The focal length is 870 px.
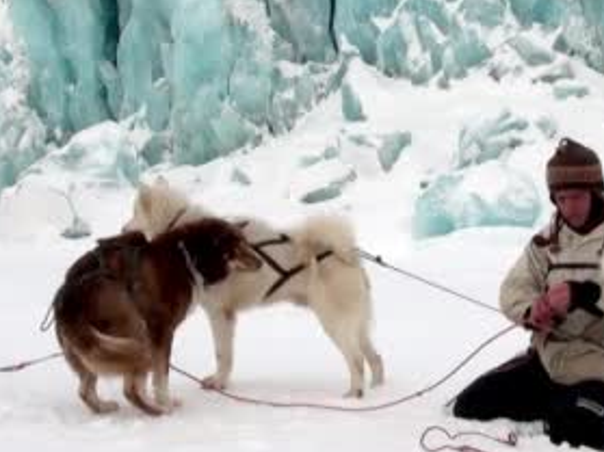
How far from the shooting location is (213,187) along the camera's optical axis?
65.5ft

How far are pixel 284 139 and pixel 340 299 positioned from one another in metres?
17.1

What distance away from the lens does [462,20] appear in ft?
63.5

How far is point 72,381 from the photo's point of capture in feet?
15.2

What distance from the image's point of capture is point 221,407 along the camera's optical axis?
393 cm

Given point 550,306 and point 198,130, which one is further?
point 198,130

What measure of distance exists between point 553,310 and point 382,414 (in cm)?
100

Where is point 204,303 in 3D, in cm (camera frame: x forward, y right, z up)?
(431, -47, -38)

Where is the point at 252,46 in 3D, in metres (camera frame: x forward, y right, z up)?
(22.04, -1.20, 4.46)

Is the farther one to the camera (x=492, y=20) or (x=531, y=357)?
(x=492, y=20)

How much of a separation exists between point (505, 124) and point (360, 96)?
163 inches

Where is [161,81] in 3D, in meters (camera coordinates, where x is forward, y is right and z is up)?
(23.65, -3.67, 3.82)

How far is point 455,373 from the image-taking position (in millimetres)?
4546

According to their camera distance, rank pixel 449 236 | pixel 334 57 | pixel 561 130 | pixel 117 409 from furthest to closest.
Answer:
pixel 334 57 > pixel 561 130 > pixel 449 236 > pixel 117 409

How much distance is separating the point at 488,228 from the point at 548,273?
391 inches

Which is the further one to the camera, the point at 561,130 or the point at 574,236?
the point at 561,130

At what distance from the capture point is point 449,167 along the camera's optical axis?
17383 mm

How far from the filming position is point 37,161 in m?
26.4

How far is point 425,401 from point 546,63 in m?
16.5

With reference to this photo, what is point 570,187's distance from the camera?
122 inches

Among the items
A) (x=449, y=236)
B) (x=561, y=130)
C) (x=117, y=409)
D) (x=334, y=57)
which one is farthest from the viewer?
(x=334, y=57)

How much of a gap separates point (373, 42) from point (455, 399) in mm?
17932

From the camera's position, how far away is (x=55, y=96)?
26.5m
